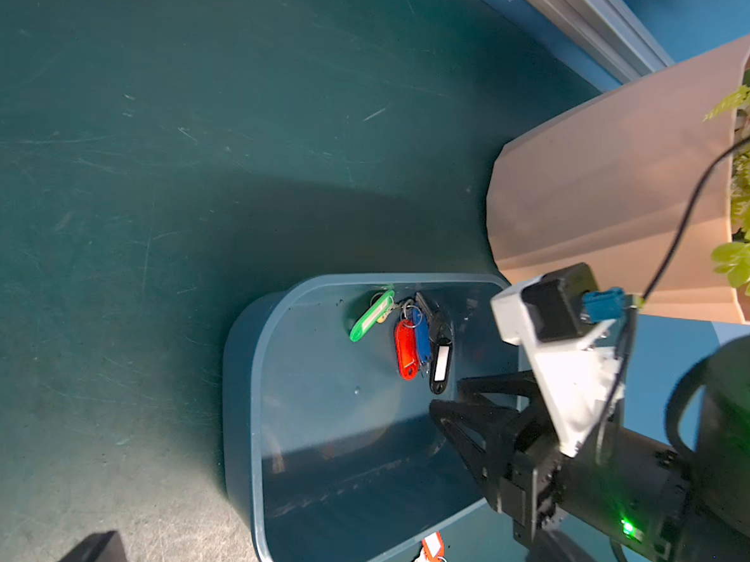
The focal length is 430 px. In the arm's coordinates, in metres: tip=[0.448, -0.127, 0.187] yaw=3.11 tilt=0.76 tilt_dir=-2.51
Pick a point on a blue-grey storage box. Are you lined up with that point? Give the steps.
Blue-grey storage box: pixel (344, 473)
Where the gripper would land, going straight down: (138, 381)
Gap right in the picture ~ 0.144 m
Gap up in the picture ~ -0.086 m
Picture right, in the arm's axes = (cos(yaw), sin(yaw)) = (cos(3.11), sin(3.11)) = (-1.000, 0.032)
Picture up, in the arm's axes = (-sin(yaw), cos(yaw)) = (-0.032, -1.000)
Move = gap right * picture right + gap up * picture up = 0.144 * (-1.000, 0.032) + (-0.086) * (-0.032, -1.000) = (-0.141, 0.091) m
Goal = tip + move = (0.448, -0.127) + (-0.141, 0.091) = (0.307, -0.036) m
Distance to move = sqrt((-0.141)**2 + 0.091**2) = 0.168 m
Lined up (within 0.02 m)? 0.168 >= 0.02, so no
